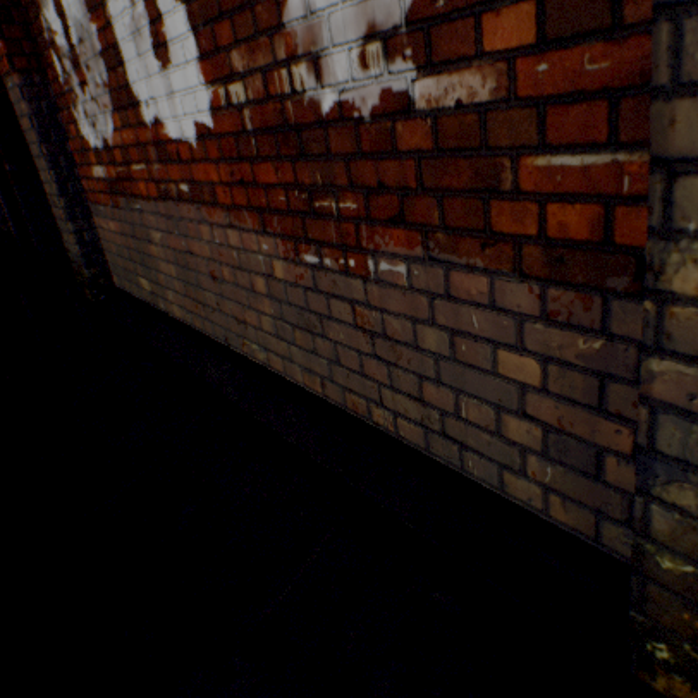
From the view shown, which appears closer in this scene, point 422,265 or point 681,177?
point 681,177

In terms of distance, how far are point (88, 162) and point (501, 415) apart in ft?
12.4

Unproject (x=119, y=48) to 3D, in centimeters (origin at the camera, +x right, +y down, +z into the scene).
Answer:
(-109, -147, 287)

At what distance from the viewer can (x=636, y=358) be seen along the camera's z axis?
3.38 ft

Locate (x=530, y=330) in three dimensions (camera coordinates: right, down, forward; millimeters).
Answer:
(430, -44, 1243)

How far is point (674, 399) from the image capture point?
797 millimetres

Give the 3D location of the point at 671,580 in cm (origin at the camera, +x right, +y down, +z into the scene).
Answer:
(58, 41, 91)

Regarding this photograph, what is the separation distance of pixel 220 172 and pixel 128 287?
2.38 meters

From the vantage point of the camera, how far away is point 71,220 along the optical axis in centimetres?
451

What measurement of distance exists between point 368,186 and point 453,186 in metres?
0.34

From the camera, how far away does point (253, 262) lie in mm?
2407

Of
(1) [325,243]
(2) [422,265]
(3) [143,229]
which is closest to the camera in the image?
(2) [422,265]

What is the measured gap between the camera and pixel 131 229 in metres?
3.82

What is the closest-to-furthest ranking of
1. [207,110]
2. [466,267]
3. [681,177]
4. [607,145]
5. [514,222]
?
[681,177]
[607,145]
[514,222]
[466,267]
[207,110]

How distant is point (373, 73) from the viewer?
1.41m

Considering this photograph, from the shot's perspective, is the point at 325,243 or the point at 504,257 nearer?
the point at 504,257

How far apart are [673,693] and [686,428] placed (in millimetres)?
596

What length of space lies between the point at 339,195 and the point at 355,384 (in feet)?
2.24

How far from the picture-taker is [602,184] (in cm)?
98

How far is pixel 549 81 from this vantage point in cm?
101

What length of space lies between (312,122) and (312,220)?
319mm

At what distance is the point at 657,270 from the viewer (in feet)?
2.48

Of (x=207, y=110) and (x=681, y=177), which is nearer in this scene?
(x=681, y=177)
